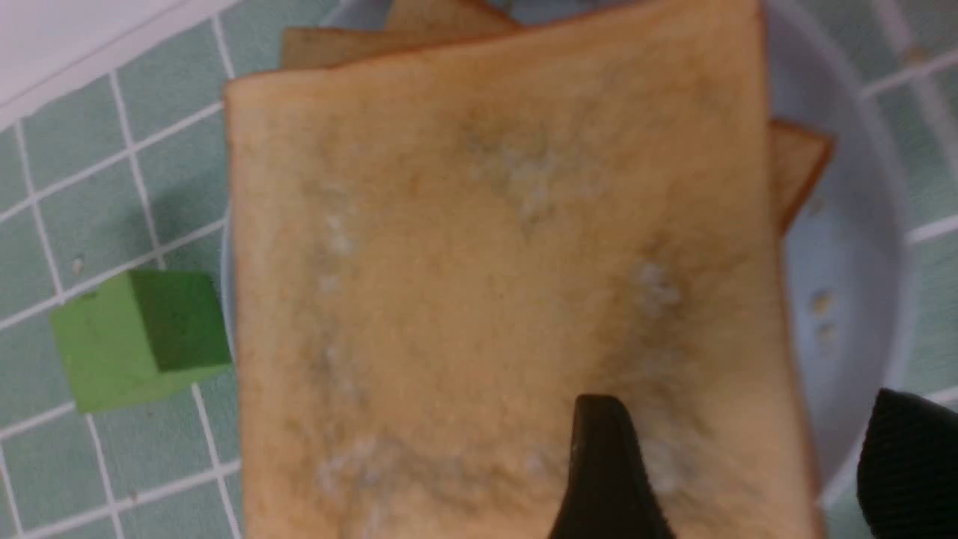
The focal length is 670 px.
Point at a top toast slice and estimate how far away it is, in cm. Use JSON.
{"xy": [486, 263], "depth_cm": 15.3}
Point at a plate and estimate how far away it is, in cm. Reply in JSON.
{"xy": [846, 247], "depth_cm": 18.3}
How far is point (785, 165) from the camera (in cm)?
15.3
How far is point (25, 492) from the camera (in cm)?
26.8
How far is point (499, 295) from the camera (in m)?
0.152
